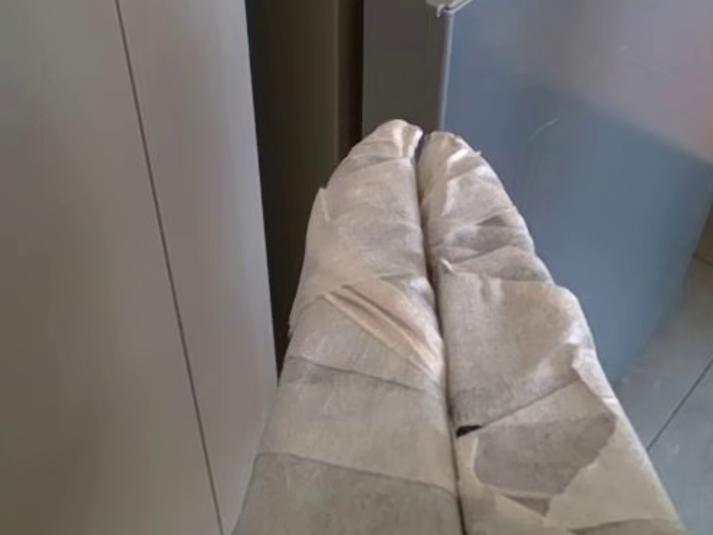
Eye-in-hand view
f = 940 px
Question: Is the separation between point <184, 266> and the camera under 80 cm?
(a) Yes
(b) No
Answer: (a) Yes

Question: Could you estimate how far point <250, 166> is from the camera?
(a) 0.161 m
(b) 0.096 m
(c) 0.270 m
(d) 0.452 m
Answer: (d) 0.452 m

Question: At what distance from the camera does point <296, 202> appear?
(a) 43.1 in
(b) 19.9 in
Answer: (b) 19.9 in

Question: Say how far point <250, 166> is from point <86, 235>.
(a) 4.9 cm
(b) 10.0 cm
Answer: (b) 10.0 cm

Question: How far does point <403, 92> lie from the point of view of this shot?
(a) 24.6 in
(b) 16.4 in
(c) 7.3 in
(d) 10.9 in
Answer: (b) 16.4 in

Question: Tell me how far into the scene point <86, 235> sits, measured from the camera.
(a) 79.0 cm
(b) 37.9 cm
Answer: (b) 37.9 cm

